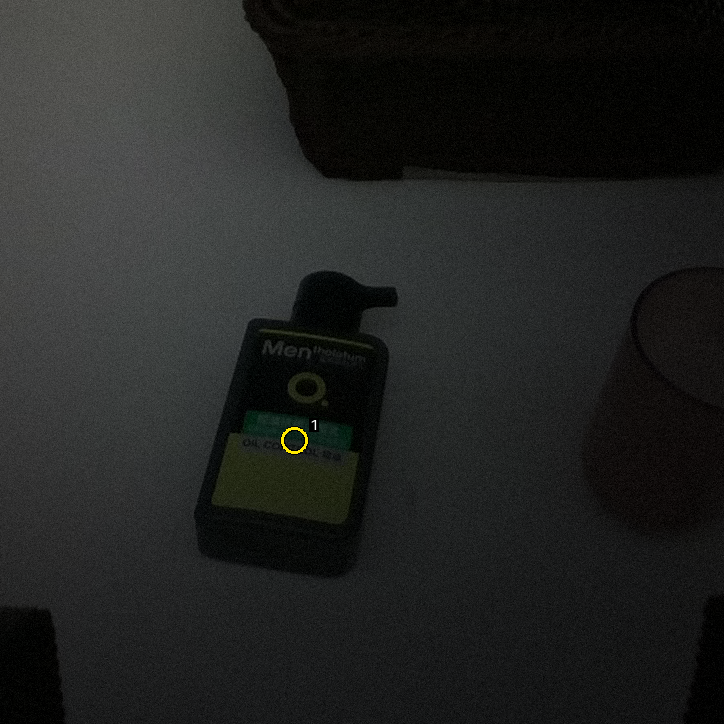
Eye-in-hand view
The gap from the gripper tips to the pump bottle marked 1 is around 26.3 centimetres.
